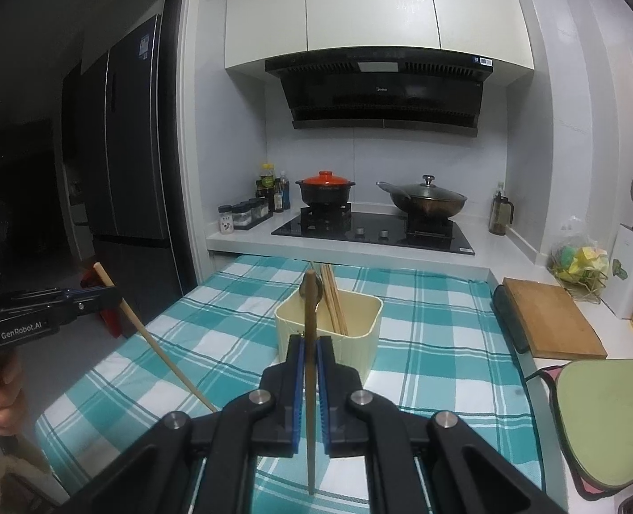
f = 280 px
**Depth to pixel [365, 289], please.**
Roughly 74.6 cm from the viewpoint.

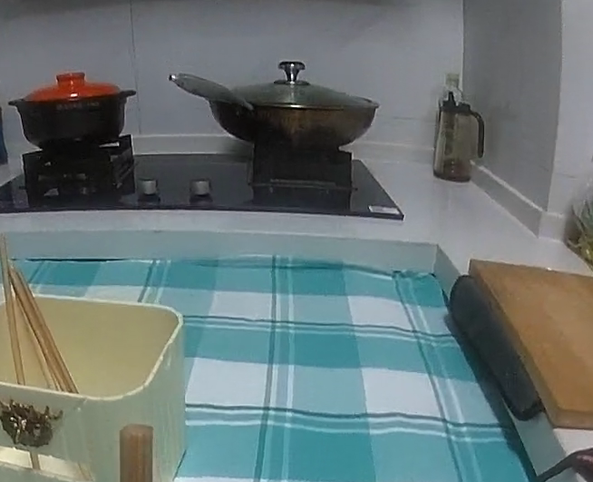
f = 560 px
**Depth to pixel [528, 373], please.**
Roughly 48.0 cm from the viewpoint.

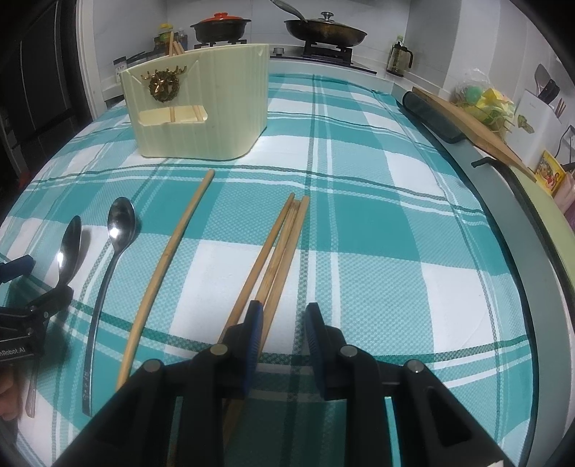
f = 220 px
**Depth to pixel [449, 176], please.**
Roughly 26.6 cm from the viewpoint.

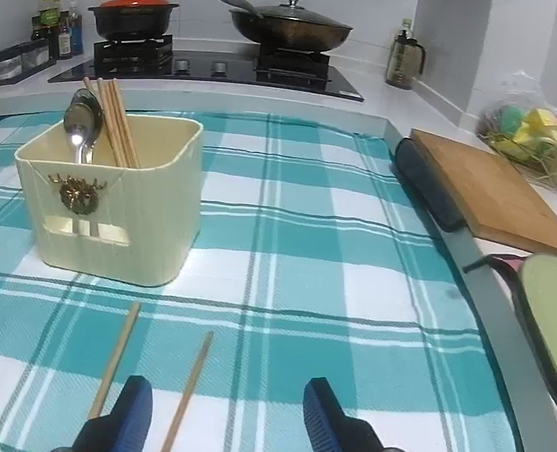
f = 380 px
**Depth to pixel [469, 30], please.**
Roughly 78.1 cm from the viewpoint.

